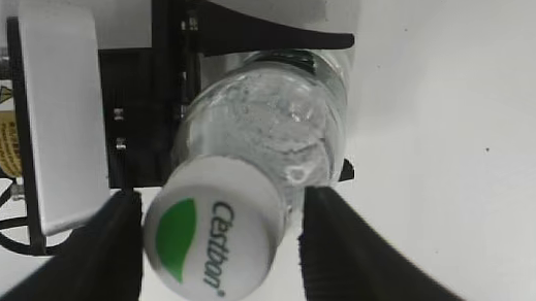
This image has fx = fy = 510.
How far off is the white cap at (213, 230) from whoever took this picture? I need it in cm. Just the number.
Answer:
11
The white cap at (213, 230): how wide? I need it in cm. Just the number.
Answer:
3
